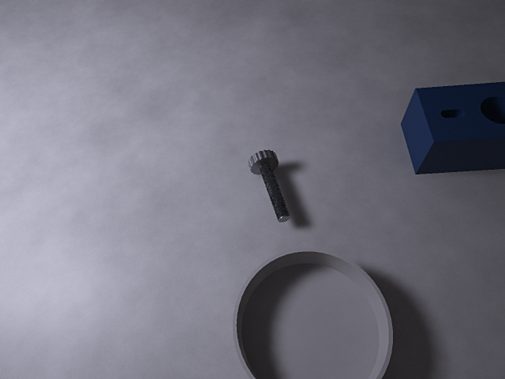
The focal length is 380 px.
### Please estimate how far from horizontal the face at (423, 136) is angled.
90°

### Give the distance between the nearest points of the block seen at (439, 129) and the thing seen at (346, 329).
122 mm

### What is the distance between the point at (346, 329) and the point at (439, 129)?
186 mm

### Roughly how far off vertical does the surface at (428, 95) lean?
90°

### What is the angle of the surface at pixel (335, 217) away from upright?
90°

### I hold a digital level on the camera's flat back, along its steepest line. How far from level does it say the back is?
30°

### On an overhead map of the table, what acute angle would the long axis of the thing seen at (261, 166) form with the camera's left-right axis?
74°

